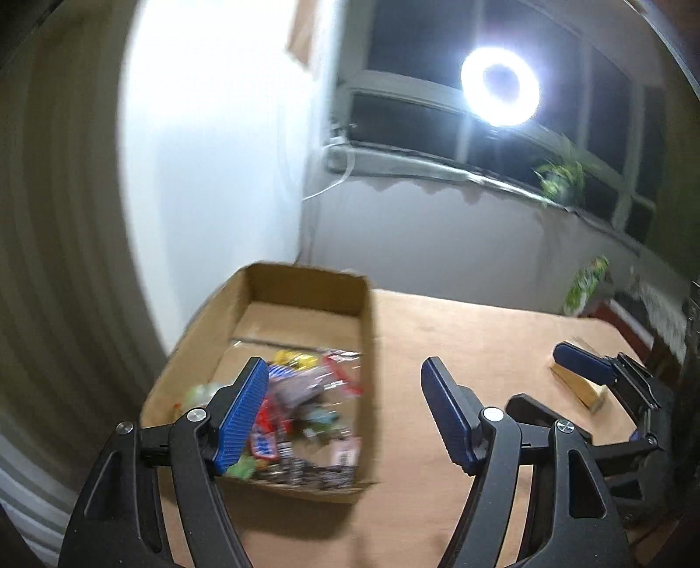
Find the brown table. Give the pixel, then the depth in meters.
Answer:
(460,350), 0.333 meters

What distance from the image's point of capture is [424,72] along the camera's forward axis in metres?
1.064

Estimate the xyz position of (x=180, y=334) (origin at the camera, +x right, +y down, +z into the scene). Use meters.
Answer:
(-0.152, 0.040, 0.212)

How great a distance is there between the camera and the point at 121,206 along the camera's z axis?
119mm

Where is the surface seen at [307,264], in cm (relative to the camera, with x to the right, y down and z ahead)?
(-12.4, -9.0, 88.2)

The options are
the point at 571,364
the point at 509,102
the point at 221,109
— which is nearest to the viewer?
the point at 571,364

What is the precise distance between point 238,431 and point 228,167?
0.288 meters

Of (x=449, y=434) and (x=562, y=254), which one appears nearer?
(x=449, y=434)

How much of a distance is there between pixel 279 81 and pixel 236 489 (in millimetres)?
536

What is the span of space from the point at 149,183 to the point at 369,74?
58.25 inches

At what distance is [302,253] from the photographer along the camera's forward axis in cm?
85.9

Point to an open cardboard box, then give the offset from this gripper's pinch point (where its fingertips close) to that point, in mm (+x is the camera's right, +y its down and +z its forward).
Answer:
[372,332], offset (27, 7, 136)

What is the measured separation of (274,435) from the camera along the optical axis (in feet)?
0.603

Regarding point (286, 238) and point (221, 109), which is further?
point (286, 238)

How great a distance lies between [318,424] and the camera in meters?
0.216

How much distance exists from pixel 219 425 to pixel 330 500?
0.125 m

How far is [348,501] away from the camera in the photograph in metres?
0.151

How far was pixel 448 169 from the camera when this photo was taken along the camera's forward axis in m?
0.689

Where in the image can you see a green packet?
[584, 284]

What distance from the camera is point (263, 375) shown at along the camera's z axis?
110 millimetres
